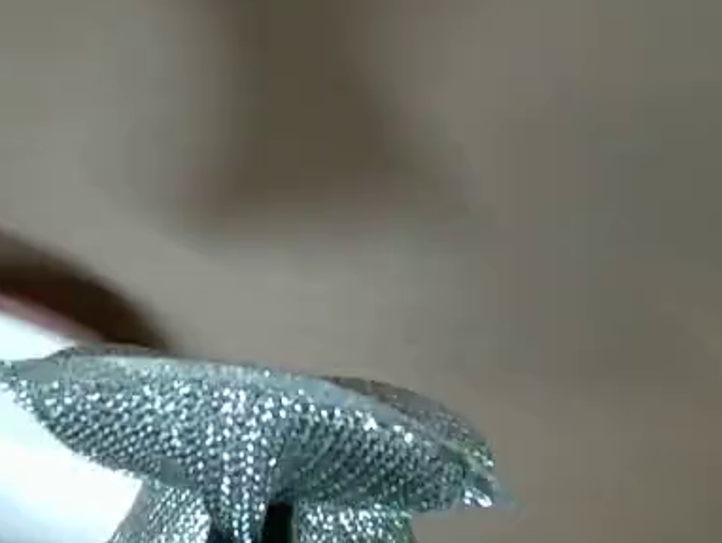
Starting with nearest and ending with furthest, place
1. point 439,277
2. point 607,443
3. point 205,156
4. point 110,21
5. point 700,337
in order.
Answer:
point 110,21 → point 205,156 → point 439,277 → point 700,337 → point 607,443

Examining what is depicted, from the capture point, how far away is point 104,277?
24.2cm

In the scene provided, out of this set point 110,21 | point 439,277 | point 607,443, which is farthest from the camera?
point 607,443

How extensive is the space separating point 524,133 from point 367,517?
13.0 cm

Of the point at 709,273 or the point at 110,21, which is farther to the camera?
the point at 709,273

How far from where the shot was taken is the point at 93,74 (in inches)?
8.00

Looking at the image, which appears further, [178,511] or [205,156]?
[205,156]

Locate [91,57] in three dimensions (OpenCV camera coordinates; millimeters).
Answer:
(-76, -61, 201)

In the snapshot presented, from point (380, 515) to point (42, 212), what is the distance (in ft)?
0.494

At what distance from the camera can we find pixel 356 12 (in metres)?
0.200

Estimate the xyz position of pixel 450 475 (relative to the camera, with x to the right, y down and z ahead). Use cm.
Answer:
(1.6, 3.7, 13.6)

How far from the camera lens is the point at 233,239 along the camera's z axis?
23.7cm

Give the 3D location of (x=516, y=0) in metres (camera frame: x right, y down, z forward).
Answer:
(0.042, -0.074, 0.202)

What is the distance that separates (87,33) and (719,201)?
0.201 m

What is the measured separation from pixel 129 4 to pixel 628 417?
0.773 feet

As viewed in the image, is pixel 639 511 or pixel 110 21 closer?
pixel 110 21

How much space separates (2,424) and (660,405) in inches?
10.07

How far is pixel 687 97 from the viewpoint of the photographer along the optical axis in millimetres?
222

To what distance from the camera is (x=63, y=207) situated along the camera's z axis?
226 millimetres

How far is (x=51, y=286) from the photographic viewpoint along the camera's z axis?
243mm

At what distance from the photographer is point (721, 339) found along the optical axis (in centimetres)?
27.7

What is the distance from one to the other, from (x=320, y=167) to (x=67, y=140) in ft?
0.253

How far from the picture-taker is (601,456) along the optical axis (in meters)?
0.308
